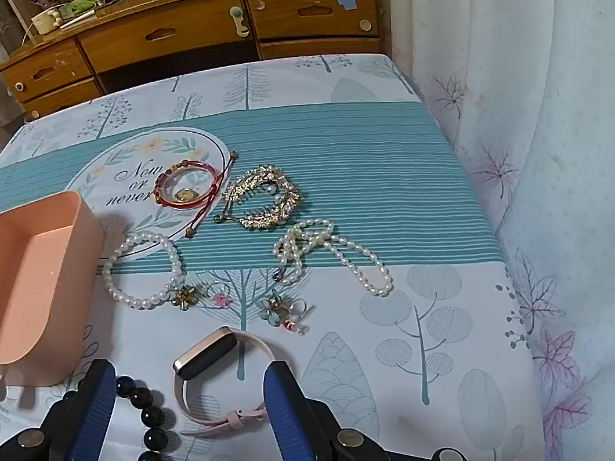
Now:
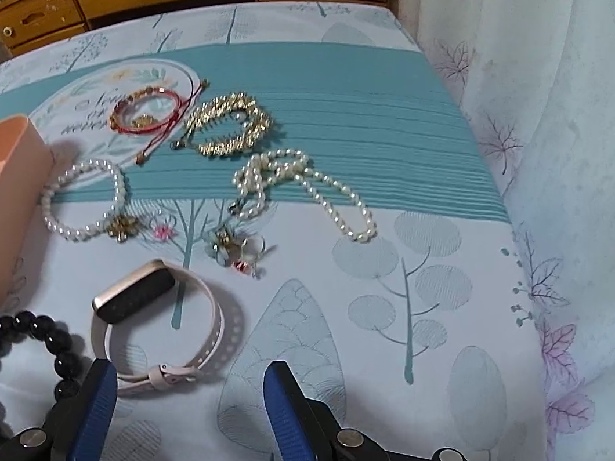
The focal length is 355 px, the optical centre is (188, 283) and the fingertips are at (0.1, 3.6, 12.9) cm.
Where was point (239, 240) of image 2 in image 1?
[286, 304]
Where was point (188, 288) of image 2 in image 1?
[247, 346]
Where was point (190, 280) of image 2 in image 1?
[249, 340]
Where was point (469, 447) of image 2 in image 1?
[477, 449]
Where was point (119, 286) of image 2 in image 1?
[195, 350]
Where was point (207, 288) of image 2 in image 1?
[265, 345]
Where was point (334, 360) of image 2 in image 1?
[367, 393]
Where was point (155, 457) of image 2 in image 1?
out of view
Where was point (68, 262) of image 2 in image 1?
[136, 328]
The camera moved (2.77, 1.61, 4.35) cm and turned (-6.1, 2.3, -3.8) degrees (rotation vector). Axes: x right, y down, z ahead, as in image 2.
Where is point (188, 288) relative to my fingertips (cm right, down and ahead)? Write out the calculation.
Match in image 1: (247, 346)
Lens distortion: small
With the camera's turn undone = (247, 346) rotated by (6.1, -2.3, 3.8) degrees = (229, 311)
Disparity in x = 229 − 188 = 41 px
Pixels from centre = 229 − 188 = 41 px
Depth = (focal length × move right − pixels from centre × move ahead) / disparity = (355 × 2.77 − 41 × 4.35) / 41 = (983.35 − 178.35) / 41 = 805 / 41 = 19.6 cm
Right of the camera = (x − centre x) × depth / focal length = (188 − 188) × 19.6 / 355 = 0.0 cm
Down from the camera = (y − centre y) × depth / focal length = (288 − 283) × 19.6 / 355 = 0.3 cm
From the fingertips = (right, down, depth) − fingertips = (0.0, 0.3, 19.6) − (0.1, 3.6, 12.9) = (-0.1, -3.3, 6.7) cm
If I closed now, would that point be between the fingertips? no
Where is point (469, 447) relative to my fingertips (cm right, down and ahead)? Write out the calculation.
Match in image 1: (477, 449)
Lens distortion: too large to triangulate
Depth ≈ 11.4 cm
Right of the camera ≈ 13.2 cm
Down from the camera ≈ 7.7 cm
From the fingertips = (right, down, depth) − fingertips = (13.2, 7.7, 11.4) − (0.1, 3.6, 12.9) = (13.1, 4.1, -1.5) cm
If I closed now, would that point be between the fingertips? no
